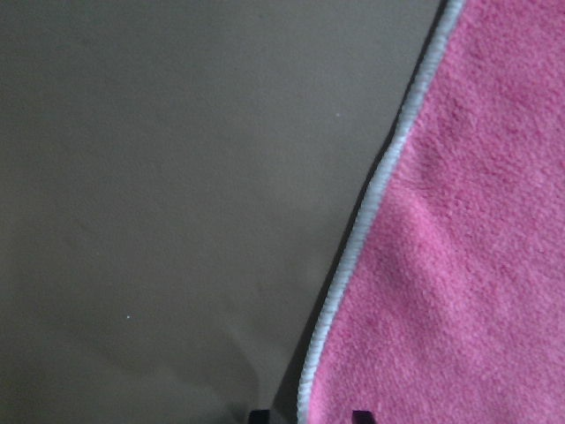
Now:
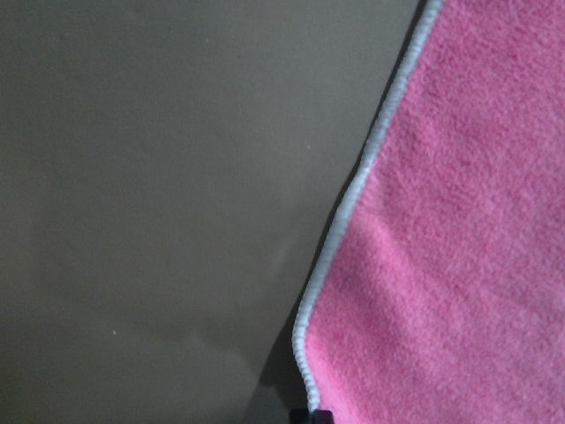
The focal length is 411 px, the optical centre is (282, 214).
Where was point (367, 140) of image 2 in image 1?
[403, 107]
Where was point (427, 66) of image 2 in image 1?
[469, 24]
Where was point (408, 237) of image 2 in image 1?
[449, 212]
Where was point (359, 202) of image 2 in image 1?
[394, 175]
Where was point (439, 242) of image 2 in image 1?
[483, 218]
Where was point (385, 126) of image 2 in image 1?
[423, 91]
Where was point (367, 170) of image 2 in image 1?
[403, 139]
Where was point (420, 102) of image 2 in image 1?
[461, 64]
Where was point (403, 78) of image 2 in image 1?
[442, 37]
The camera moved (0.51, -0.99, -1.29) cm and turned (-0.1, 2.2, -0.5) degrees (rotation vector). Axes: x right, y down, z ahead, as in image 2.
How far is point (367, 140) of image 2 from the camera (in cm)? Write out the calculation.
Same point in image 1: (403, 107)
Lens distortion: small
With the camera's turn undone = (403, 107) rotated by (0.1, -2.2, 0.5) degrees = (387, 108)
Parallax in y = 108 − 140 = -32 px
Pixels from centre = 108 − 214 = -106 px
Depth = (focal length × move down − pixels from centre × move ahead) ÷ parallax = (411 × (-0.99) − (-106) × (-1.29)) ÷ (-32) = (-406.89 − 136.74) ÷ (-32) = -543.63 ÷ (-32) = 17.0 cm
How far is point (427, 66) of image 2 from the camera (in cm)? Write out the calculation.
Same point in image 1: (469, 24)
Lens distortion: small
With the camera's turn undone = (469, 24) rotated by (0.1, -2.2, 0.5) degrees = (452, 28)
Parallax in y = 28 − 66 = -38 px
Pixels from centre = 28 − 214 = -186 px
Depth = (focal length × move down − pixels from centre × move ahead) ÷ parallax = (411 × (-0.99) − (-186) × (-1.29)) ÷ (-38) = (-406.89 − 239.94) ÷ (-38) = -646.83 ÷ (-38) = 17.0 cm
